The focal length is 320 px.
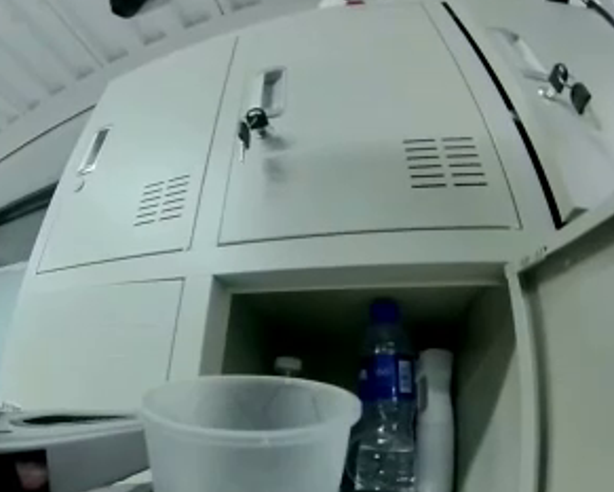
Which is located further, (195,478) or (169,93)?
(169,93)

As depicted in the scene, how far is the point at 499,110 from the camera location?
0.32 m

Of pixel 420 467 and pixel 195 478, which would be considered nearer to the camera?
pixel 195 478

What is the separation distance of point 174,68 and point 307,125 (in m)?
0.32

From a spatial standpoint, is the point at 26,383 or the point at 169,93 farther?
the point at 169,93

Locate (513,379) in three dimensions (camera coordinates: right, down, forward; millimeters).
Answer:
(184, 103, 244)

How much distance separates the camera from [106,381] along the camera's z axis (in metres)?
0.24

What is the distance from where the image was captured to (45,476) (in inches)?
3.22

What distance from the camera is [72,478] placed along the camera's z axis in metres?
0.09

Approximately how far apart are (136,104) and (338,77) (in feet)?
1.06

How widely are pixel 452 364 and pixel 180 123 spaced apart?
49.5cm

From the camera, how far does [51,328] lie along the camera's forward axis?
28.5cm

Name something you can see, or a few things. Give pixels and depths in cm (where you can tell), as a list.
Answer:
- white bottle (437, 423): 37.1 cm
- water bottle (387, 398)

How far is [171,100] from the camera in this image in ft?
1.48

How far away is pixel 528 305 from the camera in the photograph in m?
0.21

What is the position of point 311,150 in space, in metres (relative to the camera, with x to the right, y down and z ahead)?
(0.005, -0.094, 0.327)

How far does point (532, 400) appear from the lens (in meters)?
0.18

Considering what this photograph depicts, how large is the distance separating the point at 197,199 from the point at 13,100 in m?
2.31
